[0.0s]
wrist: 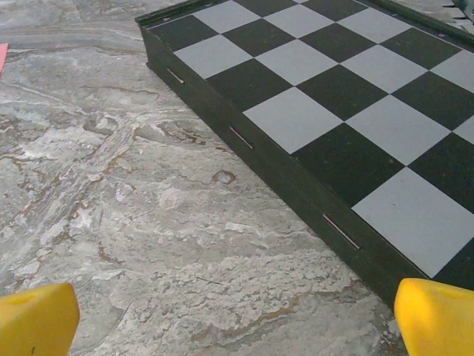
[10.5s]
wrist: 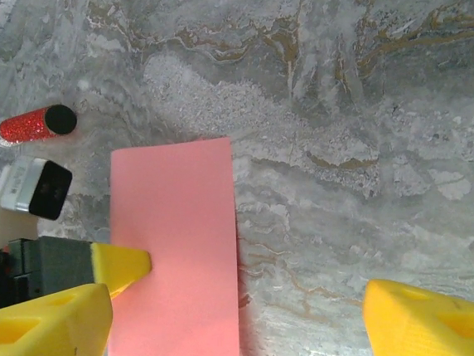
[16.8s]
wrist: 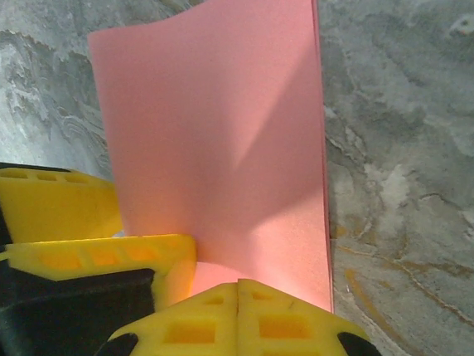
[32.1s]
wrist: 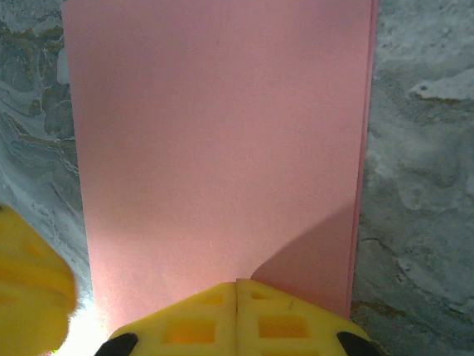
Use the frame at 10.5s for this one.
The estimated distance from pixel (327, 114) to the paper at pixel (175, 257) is 15 centimetres.
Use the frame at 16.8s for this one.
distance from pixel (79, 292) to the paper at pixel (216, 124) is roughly 6 centimetres
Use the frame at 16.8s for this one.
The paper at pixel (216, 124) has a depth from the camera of 11 centimetres.
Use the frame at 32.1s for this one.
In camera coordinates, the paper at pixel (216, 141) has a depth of 9 centimetres.
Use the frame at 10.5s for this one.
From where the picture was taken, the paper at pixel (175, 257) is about 24 centimetres away.
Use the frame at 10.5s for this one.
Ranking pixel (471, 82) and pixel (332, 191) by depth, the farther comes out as pixel (332, 191).
